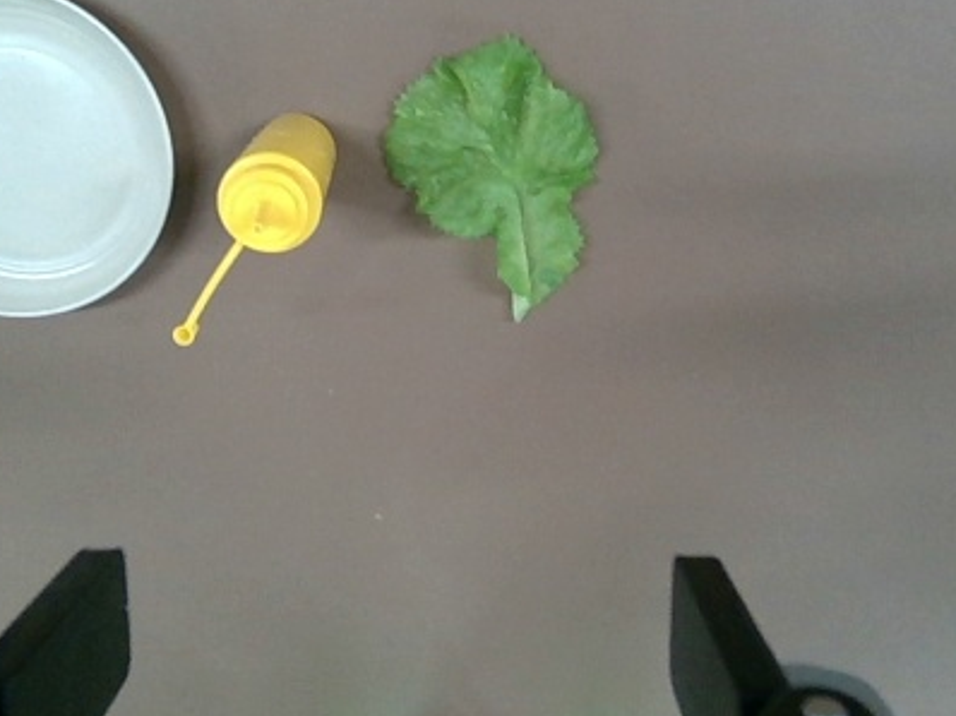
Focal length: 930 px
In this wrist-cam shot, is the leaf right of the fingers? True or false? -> true
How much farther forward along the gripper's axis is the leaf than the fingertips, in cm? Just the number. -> 38.1
